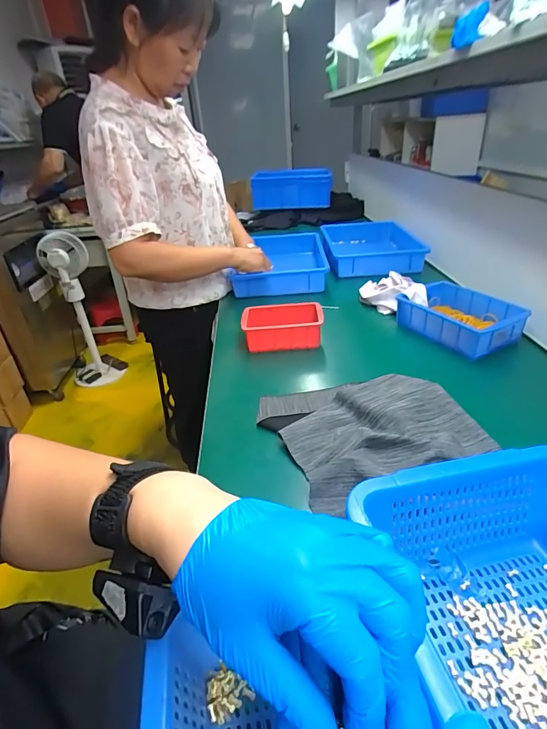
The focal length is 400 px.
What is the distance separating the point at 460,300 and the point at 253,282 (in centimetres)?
45.0

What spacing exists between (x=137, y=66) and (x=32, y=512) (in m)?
0.913

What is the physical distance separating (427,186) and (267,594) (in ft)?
4.766

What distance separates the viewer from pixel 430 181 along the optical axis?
1319 millimetres

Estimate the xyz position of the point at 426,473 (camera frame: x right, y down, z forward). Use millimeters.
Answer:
(133, 94, 345)

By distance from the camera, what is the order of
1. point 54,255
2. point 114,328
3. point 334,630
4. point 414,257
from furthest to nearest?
point 114,328 → point 54,255 → point 414,257 → point 334,630

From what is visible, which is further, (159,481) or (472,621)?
(472,621)

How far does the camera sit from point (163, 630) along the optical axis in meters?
0.239

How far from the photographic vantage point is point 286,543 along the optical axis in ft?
0.645

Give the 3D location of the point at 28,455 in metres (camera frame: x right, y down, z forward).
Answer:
(-0.196, 0.073, 0.319)

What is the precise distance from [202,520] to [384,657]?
11.1cm

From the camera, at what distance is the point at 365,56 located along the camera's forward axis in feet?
3.811

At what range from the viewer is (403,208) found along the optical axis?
4.969ft

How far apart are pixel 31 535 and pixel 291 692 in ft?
0.702

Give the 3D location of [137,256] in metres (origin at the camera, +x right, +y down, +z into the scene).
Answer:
(-0.274, -0.217, 0.800)

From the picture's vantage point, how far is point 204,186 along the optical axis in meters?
0.887

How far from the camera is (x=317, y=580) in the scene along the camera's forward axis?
18.3 cm

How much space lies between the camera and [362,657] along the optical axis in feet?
0.572

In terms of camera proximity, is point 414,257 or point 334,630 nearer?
point 334,630

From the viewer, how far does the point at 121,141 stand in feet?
2.503

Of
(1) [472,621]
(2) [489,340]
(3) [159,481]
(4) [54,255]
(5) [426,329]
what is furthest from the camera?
(4) [54,255]

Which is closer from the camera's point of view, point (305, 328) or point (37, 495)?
point (37, 495)

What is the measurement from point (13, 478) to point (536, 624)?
16.63 inches
